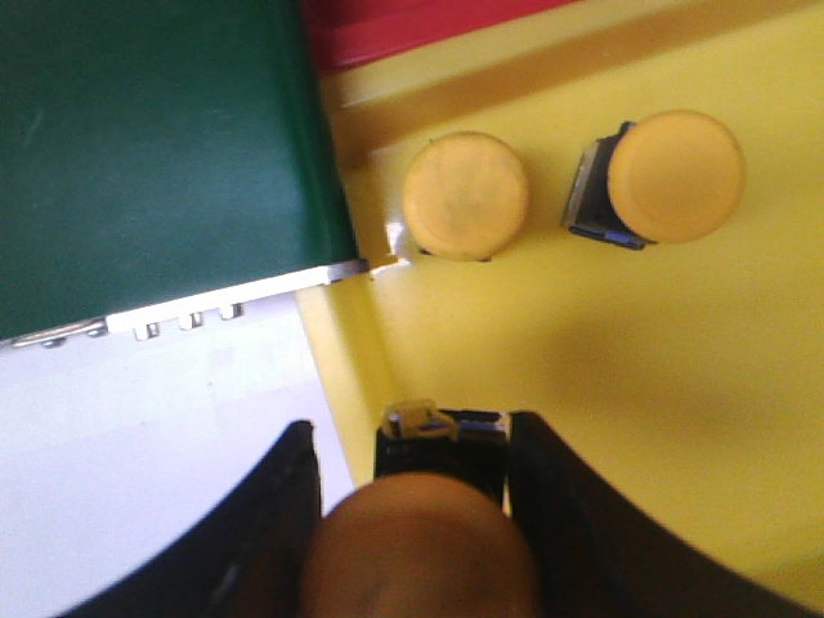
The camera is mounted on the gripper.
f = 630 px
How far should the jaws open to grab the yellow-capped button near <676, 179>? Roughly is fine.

4 cm

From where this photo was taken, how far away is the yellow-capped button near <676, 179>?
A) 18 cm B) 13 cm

A) 18 cm

